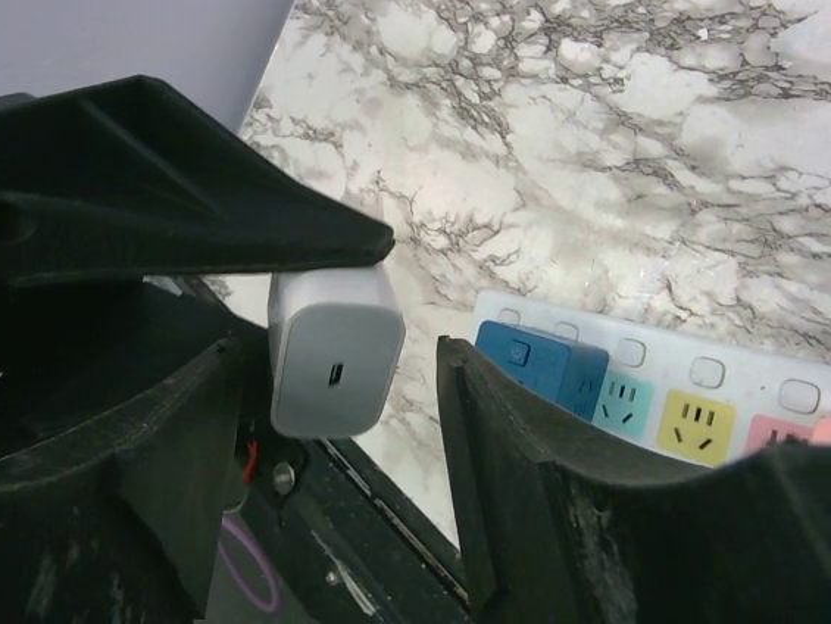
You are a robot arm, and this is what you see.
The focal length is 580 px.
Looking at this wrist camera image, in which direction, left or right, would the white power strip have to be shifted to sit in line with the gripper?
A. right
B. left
B
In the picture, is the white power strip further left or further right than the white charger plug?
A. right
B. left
A
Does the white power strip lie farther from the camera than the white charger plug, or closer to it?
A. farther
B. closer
A
